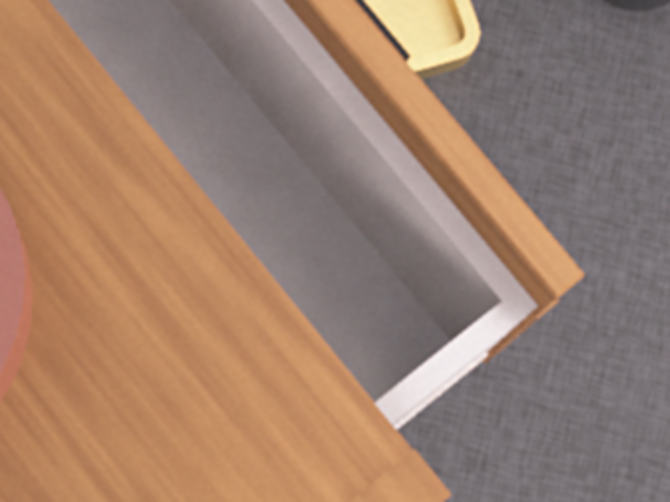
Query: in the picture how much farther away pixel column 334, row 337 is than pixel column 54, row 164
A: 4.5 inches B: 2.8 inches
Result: A
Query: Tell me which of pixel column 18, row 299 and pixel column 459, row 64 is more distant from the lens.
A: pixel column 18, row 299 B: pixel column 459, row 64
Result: B
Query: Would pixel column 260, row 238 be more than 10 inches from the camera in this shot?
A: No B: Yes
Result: B
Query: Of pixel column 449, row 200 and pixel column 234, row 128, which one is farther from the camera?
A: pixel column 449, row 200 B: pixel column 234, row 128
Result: B
